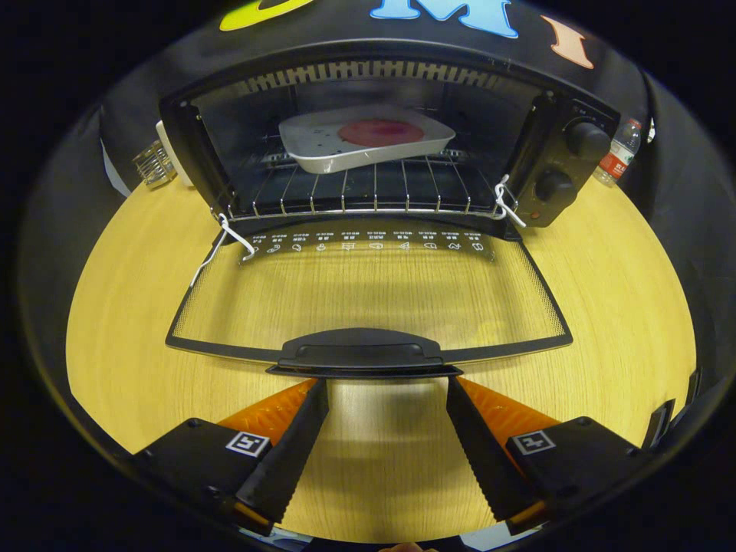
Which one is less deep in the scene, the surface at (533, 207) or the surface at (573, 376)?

the surface at (573, 376)

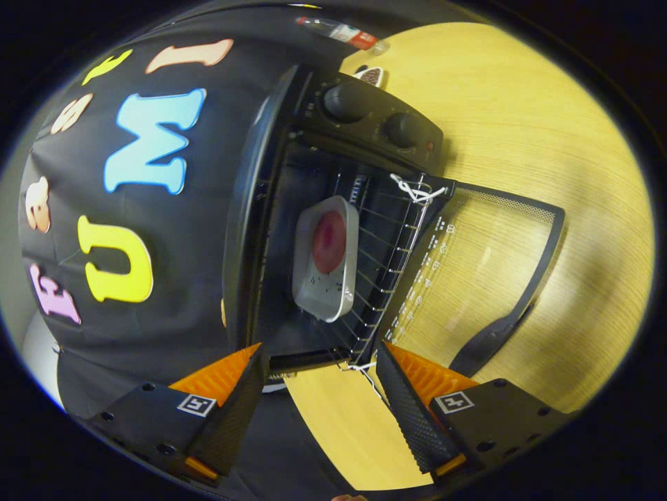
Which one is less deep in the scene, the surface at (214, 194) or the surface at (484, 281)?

the surface at (484, 281)

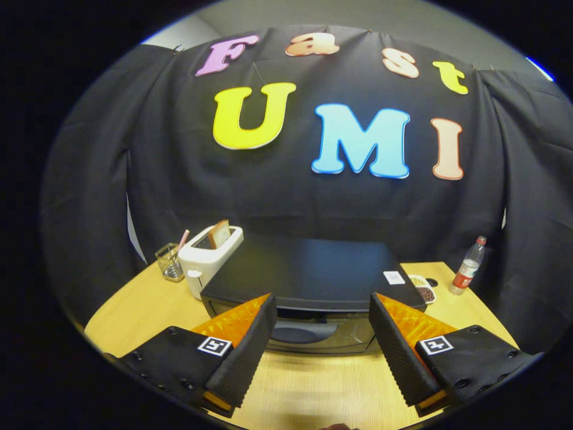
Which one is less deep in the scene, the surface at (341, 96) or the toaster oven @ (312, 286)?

the toaster oven @ (312, 286)

